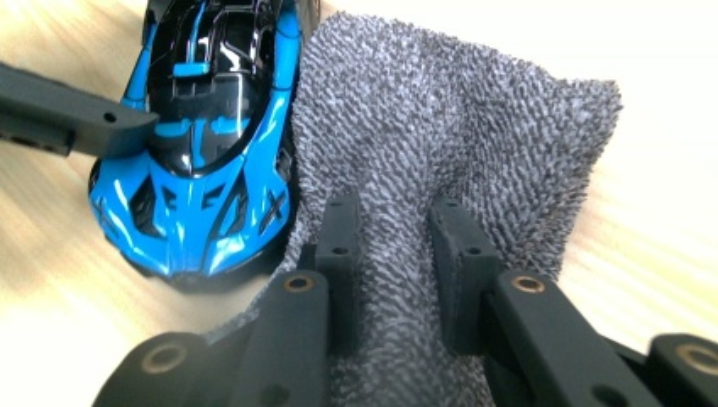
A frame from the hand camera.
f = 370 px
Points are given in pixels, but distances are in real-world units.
straight-line distance point (x=535, y=133) to point (x=515, y=226) ... 2 cm.
point (x=417, y=343) range from camera ... 7 cm.
far object point (x=535, y=133) vs point (x=649, y=61) ... Point (x=649, y=61).
